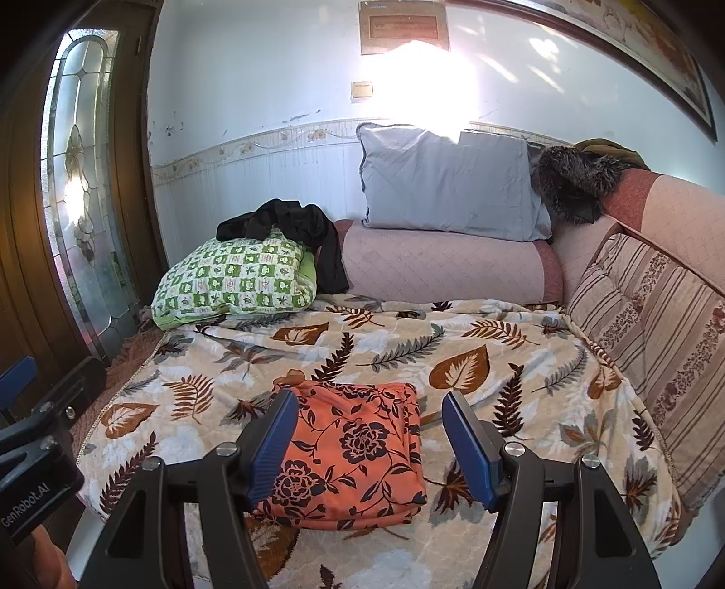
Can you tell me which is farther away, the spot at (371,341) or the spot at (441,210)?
Farther: the spot at (441,210)

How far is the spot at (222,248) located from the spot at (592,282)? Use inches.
About 43.2 in, straight-line.

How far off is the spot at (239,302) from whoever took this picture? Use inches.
Approximately 26.7 in.

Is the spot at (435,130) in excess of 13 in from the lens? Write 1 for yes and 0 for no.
1

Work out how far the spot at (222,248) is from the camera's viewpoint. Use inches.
Around 28.2 in.

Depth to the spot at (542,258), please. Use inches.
It's about 29.4 in away.

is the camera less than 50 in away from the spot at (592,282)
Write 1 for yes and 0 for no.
1

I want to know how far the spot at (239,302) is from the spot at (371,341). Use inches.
About 14.2 in, straight-line.

